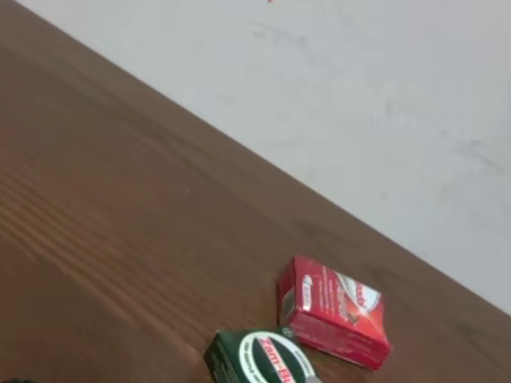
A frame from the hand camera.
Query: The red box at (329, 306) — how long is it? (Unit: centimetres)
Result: ~9.3 centimetres
